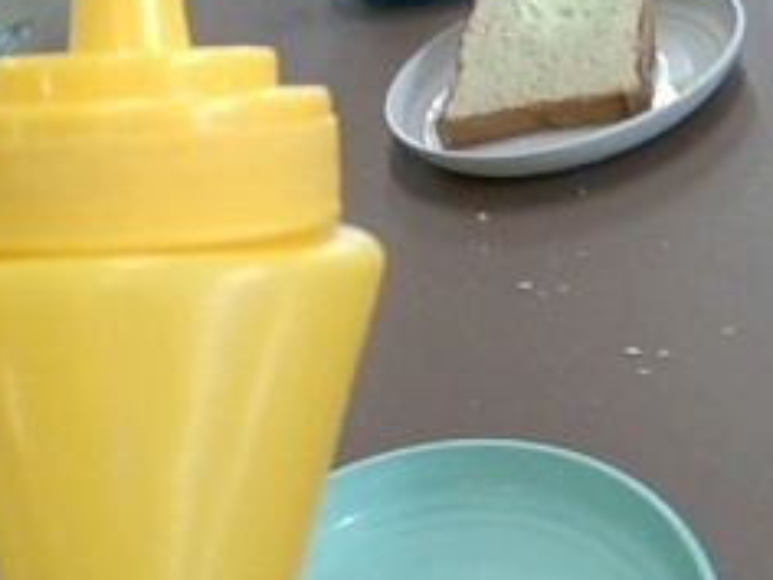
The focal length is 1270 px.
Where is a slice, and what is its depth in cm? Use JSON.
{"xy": [555, 50], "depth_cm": 69.6}
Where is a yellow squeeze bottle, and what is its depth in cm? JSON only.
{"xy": [139, 322], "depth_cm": 9.8}
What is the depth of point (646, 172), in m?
0.62
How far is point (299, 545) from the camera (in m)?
0.11
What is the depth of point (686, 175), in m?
0.61
